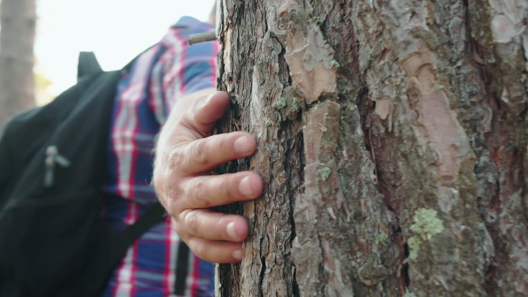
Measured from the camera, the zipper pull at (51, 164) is 448 millimetres away.
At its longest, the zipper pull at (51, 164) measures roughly 50 millimetres.
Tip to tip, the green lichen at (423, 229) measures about 27 millimetres.
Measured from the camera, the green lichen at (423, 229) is 190 millimetres away.
